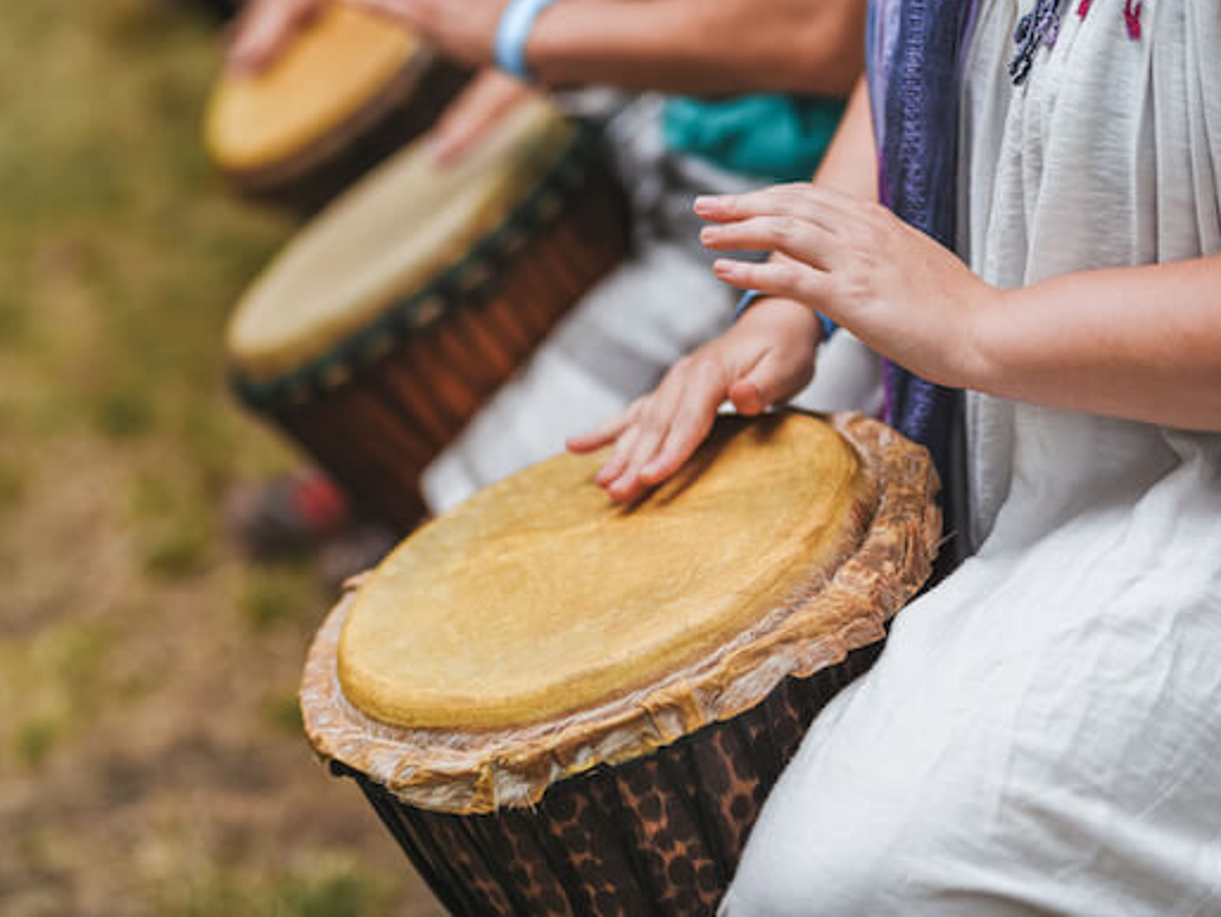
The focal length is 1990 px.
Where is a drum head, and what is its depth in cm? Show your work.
Location: (618, 609)
Endpoints: (310, 728), (932, 485)
Size in pixels = √((932 − 310)² + (728 − 485)²) = 668 px
True size ≈ 35.2 cm
Distance from the camera = focal length × true size / size in pixels = 1990 × 35.2 / 668 = 104.9 cm
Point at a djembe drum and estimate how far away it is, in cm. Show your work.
Location: (426, 300)
Endpoints: (283, 428), (592, 138)
Size in pixels = √((592 − 283)² + (428 − 138)²) = 424 px
True size ≈ 33.5 cm
Distance from the camera = focal length × true size / size in pixels = 1990 × 33.5 / 424 = 157.2 cm
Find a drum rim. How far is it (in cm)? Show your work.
Location: (666, 699)
Endpoints: (329, 761), (937, 542)
Size in pixels = √((937 − 329)² + (761 − 542)²) = 646 px
True size ≈ 33.0 cm
Distance from the camera = focal length × true size / size in pixels = 1990 × 33.0 / 646 = 101.7 cm
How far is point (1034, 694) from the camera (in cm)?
97.4
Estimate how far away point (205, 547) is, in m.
2.14
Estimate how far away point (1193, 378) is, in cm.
96.2
